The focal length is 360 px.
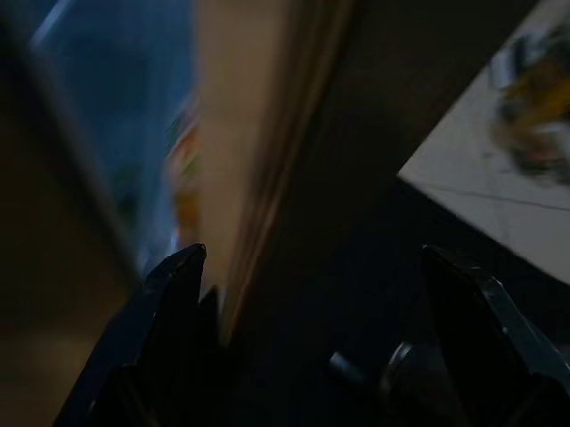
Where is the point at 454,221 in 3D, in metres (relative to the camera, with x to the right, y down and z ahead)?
(0.410, 0.025, 0.874)

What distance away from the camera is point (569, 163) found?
0.944 metres

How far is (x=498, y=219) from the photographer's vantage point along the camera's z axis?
900 millimetres

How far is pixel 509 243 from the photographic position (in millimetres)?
871

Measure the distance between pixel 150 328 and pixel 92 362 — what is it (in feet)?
0.039

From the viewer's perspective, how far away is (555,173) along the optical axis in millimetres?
978

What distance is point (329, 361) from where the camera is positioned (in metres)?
0.682

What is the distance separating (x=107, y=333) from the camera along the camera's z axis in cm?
7.2

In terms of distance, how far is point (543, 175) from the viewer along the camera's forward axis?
98.8cm

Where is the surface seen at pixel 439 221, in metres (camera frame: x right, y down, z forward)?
(0.370, 0.023, 0.868)

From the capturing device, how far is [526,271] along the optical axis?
0.842 m

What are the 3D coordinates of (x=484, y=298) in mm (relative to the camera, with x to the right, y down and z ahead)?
(44, 19, 79)

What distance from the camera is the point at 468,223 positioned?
2.883 ft
